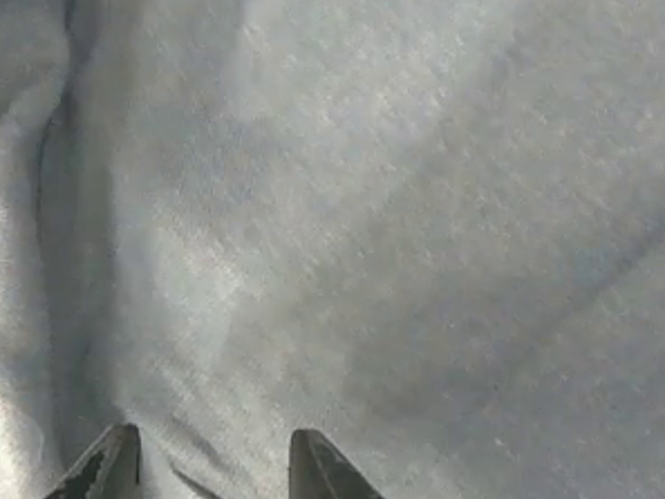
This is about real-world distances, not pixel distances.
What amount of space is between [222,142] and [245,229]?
0.054ft

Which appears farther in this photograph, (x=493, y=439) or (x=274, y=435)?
(x=274, y=435)

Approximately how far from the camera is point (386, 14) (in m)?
0.15

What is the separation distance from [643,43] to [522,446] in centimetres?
6.1

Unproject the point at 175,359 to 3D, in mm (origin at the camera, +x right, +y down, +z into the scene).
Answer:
(-31, 22, 172)

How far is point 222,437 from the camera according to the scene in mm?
168

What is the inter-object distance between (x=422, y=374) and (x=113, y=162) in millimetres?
73

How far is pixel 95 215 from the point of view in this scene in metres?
0.18

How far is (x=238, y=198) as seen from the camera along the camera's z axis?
0.532 feet

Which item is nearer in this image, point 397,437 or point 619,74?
point 619,74

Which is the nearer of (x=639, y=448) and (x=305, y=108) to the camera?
(x=639, y=448)

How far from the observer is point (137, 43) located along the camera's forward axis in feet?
0.54

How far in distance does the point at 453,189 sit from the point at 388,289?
0.02 meters

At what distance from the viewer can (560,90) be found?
0.443 ft

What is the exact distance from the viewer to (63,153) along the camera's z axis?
0.17 metres

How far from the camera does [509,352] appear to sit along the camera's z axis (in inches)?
5.62

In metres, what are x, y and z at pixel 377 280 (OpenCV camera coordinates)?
(0.007, 0.006, 0.153)

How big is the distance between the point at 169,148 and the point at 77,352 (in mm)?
49

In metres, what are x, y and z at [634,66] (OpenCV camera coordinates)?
(0.042, -0.025, 0.130)

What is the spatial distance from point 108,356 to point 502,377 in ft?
0.27

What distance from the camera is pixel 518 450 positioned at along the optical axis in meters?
0.14
